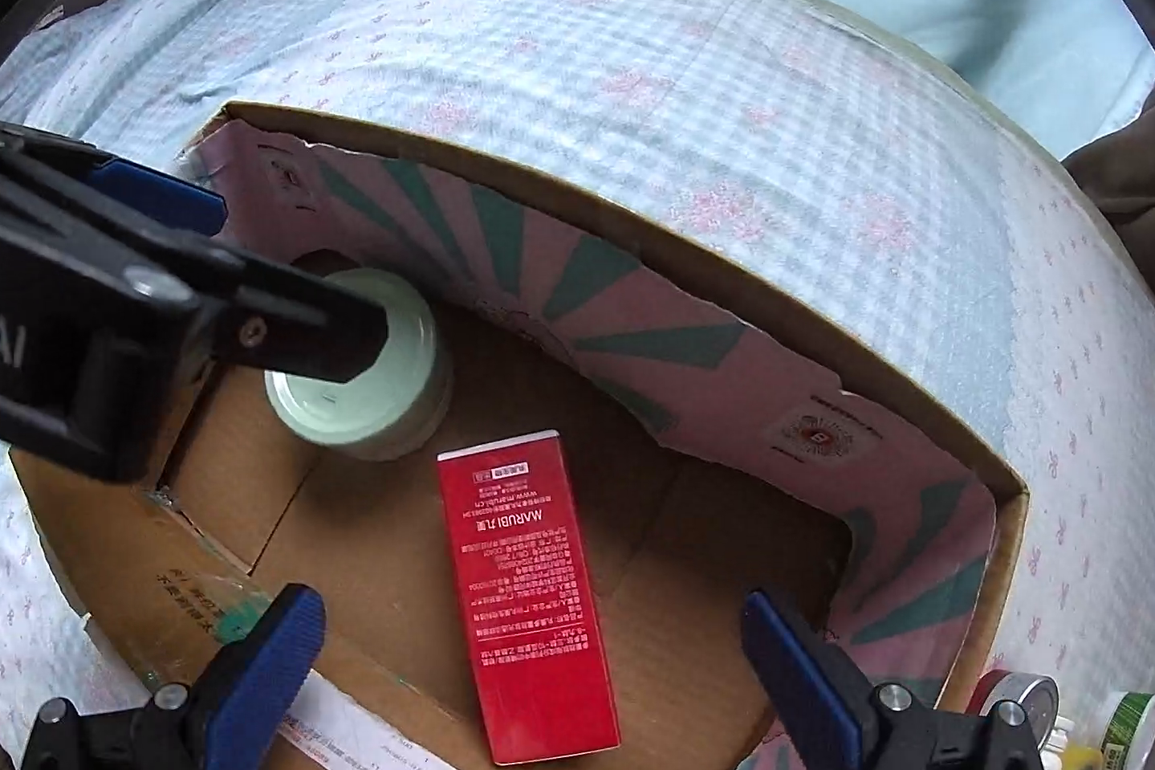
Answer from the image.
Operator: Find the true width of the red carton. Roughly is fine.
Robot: 4cm.
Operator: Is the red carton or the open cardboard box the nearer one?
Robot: The open cardboard box.
